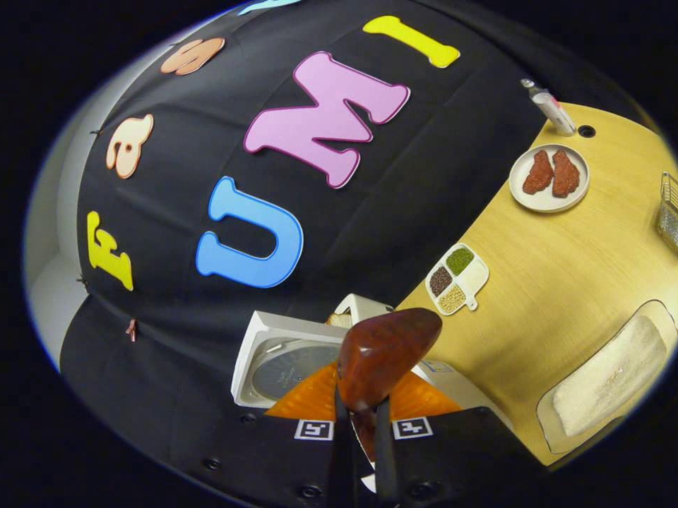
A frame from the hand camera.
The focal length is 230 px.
Measured from the camera, the wooden spoon at (383, 356) is 71 mm away.
Measured from the camera, the spot at (423, 176) is 527 mm away.
Measured from the camera, the spot at (341, 274) is 655 mm away.
